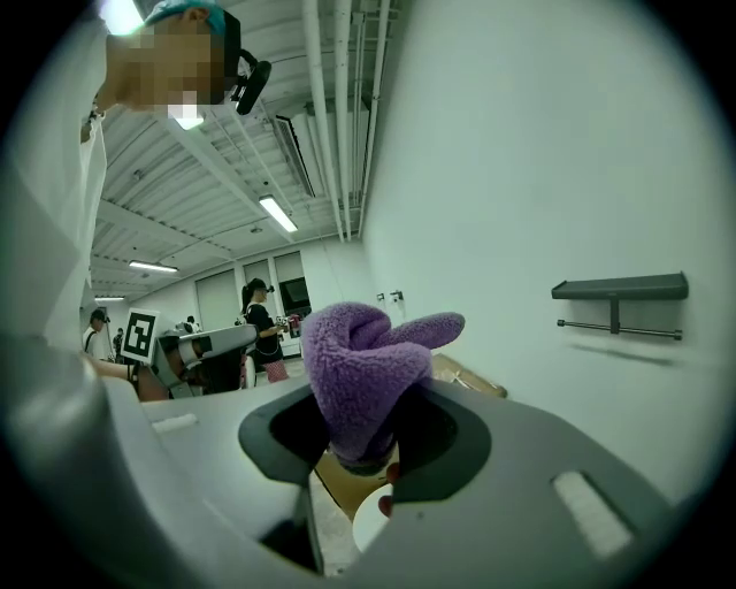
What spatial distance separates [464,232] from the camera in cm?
68.3

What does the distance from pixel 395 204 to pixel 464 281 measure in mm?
975

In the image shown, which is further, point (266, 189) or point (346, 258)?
point (346, 258)

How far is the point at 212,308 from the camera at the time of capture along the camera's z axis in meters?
3.559

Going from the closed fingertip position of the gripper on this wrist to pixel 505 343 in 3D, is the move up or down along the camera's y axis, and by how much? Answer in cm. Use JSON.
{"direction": "down", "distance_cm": 16.5}

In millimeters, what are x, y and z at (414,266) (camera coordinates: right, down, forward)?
(379, -171, 1356)

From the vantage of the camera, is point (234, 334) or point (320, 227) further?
point (320, 227)

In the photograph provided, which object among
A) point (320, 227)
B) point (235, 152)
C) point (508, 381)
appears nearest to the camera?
point (508, 381)

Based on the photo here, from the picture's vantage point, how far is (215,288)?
141.97 inches

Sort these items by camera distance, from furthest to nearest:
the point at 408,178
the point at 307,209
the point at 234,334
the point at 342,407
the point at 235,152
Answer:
the point at 307,209, the point at 235,152, the point at 408,178, the point at 234,334, the point at 342,407

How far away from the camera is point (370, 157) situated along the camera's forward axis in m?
1.506

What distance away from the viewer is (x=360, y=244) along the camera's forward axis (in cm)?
401.6

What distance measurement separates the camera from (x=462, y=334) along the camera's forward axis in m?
0.860

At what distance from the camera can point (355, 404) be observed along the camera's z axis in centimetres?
6.6

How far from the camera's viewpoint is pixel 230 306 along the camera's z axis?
363.0 centimetres

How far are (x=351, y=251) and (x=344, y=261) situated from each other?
294 millimetres

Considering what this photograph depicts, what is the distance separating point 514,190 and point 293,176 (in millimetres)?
2491

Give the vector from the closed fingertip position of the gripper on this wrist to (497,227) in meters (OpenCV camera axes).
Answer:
(0.453, -0.261, 0.390)

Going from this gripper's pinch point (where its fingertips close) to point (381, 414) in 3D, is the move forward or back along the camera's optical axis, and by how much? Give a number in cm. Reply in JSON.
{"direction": "back", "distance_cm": 3.9}

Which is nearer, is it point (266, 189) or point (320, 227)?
point (266, 189)

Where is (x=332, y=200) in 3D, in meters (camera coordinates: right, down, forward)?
(-0.487, -1.239, 2.302)

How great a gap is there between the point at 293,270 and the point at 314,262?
551 millimetres

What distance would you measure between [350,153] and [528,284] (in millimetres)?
1932

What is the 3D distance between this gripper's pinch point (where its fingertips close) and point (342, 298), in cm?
388.2

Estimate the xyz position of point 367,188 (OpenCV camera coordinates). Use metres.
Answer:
(0.004, -1.378, 2.214)

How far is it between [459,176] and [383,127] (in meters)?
1.037

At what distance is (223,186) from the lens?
1.717 metres
